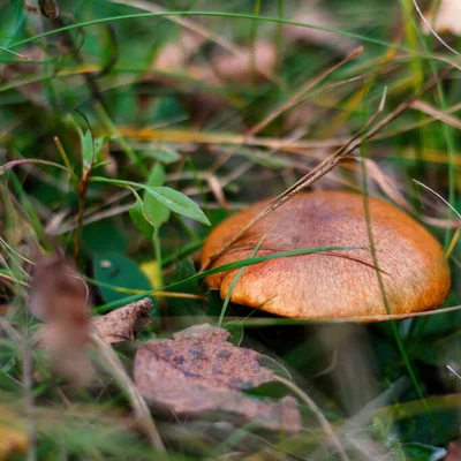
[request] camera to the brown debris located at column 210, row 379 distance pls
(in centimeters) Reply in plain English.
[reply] The distance between the lens and the brown debris located at column 210, row 379 is 23.1cm.
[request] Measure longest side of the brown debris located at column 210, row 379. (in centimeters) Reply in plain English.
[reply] At full length, the brown debris located at column 210, row 379 measures close to 4.3cm.
